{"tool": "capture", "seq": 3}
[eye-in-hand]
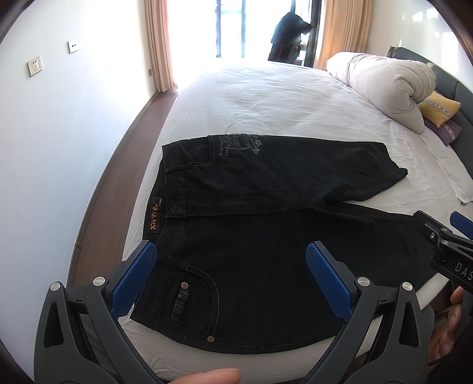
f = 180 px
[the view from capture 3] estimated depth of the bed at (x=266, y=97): 663 mm
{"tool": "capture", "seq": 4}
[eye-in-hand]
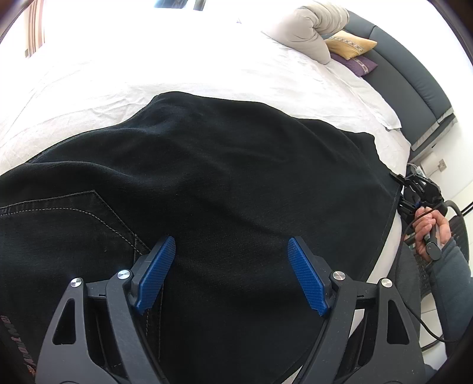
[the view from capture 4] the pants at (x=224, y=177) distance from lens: 141 mm
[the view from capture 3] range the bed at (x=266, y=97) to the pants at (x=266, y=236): 597 mm
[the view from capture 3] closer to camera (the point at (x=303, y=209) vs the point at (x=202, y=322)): The point at (x=202, y=322)
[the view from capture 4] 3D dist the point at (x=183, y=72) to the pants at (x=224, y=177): 219 mm
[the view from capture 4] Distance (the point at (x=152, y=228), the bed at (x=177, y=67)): 273 mm
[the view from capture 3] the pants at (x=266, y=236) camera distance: 289 mm
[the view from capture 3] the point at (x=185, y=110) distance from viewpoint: 550 mm
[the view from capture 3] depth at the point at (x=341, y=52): 1048 mm
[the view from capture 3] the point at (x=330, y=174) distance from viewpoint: 392 mm
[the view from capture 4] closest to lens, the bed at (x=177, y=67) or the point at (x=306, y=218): The point at (x=306, y=218)
